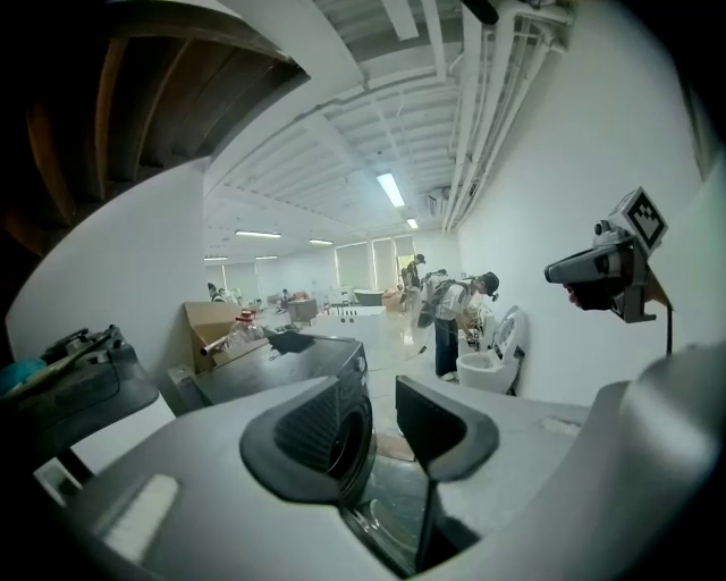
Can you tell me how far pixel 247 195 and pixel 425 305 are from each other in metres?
2.94

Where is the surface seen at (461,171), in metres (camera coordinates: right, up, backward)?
(1.077, 1.364, -1.525)

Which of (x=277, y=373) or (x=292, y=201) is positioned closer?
(x=277, y=373)

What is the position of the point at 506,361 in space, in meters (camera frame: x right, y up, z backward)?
(1.337, -0.644, -1.278)

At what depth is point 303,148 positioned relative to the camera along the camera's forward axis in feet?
4.72

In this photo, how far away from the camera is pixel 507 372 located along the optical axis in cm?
127.4

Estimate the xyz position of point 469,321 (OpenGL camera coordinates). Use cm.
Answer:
(129.2, -35.2, -191.5)

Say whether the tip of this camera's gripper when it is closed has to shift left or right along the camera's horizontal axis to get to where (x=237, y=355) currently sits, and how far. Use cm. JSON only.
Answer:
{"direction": "left", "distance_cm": 64.8}

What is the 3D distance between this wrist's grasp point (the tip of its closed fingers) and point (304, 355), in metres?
0.68

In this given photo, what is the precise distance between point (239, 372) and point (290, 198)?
290.2 cm

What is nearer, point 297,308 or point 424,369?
point 424,369

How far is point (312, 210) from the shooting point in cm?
329.9

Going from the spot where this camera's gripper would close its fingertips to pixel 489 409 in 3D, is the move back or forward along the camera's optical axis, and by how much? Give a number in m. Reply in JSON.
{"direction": "back", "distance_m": 0.061}

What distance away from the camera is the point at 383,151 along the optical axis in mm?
1658

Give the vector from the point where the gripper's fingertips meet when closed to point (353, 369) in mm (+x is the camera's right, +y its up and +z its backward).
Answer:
(-54, -253, -542)

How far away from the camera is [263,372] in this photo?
1.847 ft

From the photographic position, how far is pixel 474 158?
1.26m

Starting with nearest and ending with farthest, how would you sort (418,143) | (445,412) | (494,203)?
(445,412)
(418,143)
(494,203)

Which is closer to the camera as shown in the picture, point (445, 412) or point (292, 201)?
point (445, 412)

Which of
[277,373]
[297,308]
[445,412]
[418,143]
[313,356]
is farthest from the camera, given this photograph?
[297,308]

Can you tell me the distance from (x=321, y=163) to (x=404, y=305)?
4.20 meters

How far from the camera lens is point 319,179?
7.093ft

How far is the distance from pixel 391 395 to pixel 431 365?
814mm

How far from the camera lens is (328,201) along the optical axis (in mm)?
2981

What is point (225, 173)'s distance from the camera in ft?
3.98

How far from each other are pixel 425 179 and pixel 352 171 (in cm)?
133.0

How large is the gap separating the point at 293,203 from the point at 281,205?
0.25m
